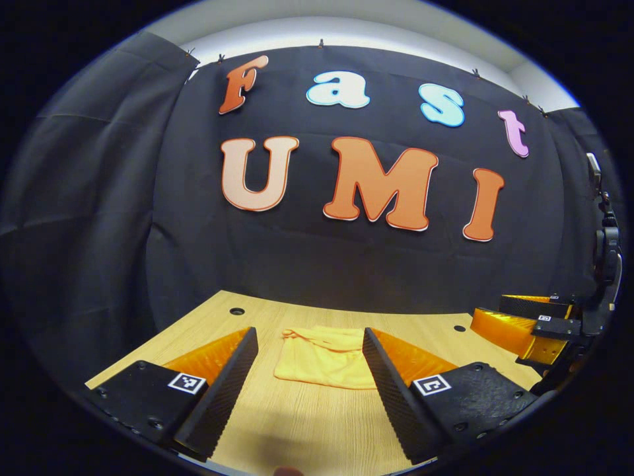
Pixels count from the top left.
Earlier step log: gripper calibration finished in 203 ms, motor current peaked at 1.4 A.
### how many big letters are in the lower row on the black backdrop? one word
Three

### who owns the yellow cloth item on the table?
Can't tell who owns it from the photo.

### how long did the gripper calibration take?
203 ms

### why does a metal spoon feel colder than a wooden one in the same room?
Metal conducts heat away from your hand faster than wood does.

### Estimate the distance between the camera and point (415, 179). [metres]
0.665 meters

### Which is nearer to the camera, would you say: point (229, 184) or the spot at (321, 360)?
The spot at (321, 360)

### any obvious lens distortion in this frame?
Yes, strong fisheye distortion

